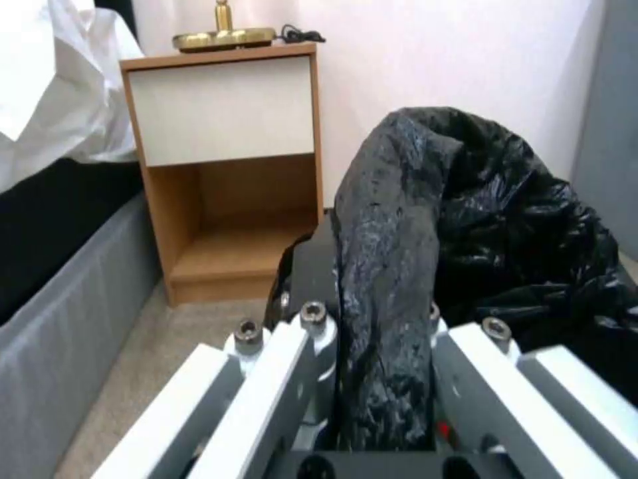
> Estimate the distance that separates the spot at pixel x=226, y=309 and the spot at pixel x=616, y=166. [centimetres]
around 108.5 cm
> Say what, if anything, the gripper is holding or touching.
The gripper has a crumpled black plastic bag between its jaws.
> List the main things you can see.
A wooden nightstand with a white drawer, a brass-coloured base and a dark cable on top of it, a black plastic bag, part of a bed with white material on it, and the gripper.
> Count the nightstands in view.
One nightstand.
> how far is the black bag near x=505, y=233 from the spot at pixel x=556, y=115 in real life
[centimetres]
around 107.8 cm
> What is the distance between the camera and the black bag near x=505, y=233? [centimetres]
around 19.2 cm
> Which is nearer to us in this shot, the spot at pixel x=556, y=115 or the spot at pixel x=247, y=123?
the spot at pixel x=247, y=123
